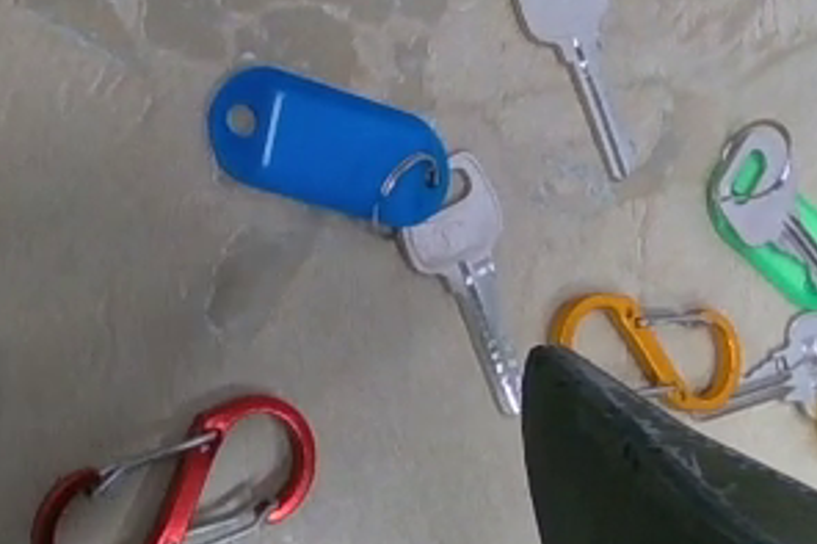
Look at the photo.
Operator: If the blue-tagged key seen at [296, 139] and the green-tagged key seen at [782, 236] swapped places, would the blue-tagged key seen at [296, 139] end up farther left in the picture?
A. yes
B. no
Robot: B.
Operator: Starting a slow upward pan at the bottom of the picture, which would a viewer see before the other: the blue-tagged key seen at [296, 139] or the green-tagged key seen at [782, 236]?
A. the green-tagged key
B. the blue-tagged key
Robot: A.
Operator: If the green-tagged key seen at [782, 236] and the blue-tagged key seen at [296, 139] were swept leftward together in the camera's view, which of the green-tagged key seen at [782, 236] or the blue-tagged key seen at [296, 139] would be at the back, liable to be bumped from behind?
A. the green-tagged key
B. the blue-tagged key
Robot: A.
